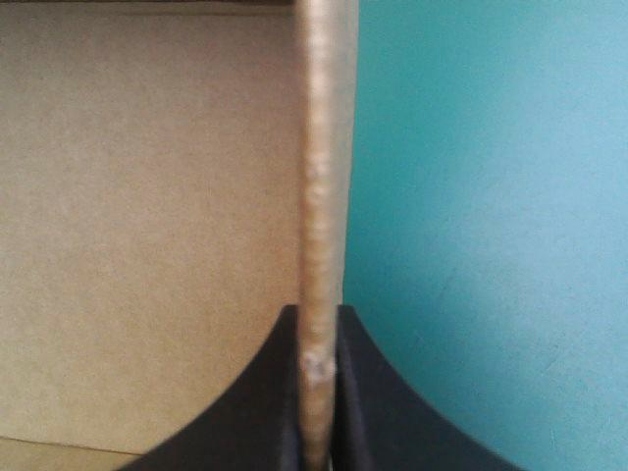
What depth would a depth sensor at the camera report for the spot at pixel (392, 216)? Measure in inches.
Answer:
15.4 inches.
distance camera the spot at pixel (512, 433)
Measure in inches.
Answer:
12.6 inches.
Depth-wise, the spot at pixel (587, 428) or the spot at pixel (518, 34): which comes first?
Answer:
The spot at pixel (587, 428).
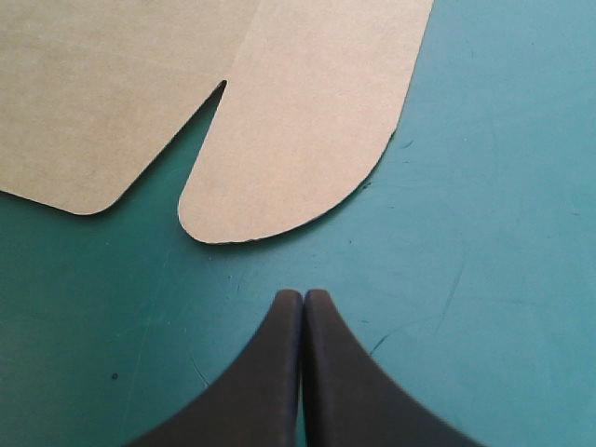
What depth would a depth sensor at the camera report for the spot at pixel (69, 426)? Measure in inches.
Answer:
8.3 inches.
distance camera the spot at pixel (208, 384)
Measure in inches.
Answer:
8.5 inches.
Depth-wise, the spot at pixel (523, 219) or the spot at pixel (324, 299): which comes first?
Answer:
The spot at pixel (324, 299).
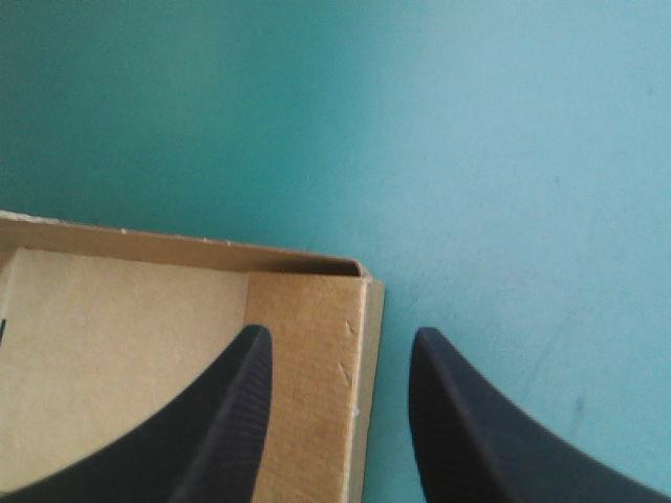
What depth would a depth sensor at the camera report for the spot at pixel (636, 112)? Measure in inches.
Answer:
13.5 inches.
distance camera the spot at pixel (416, 51)
Measure in inches.
Answer:
14.9 inches.
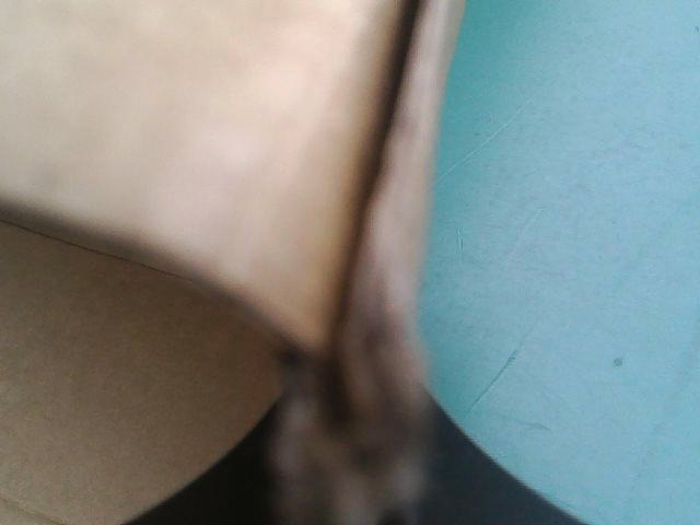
What depth would a depth sensor at the camera report for the spot at pixel (674, 24)? Measure in inches.
Answer:
9.9 inches.
distance camera the spot at pixel (543, 161)
Measure in inches.
Answer:
9.3 inches.
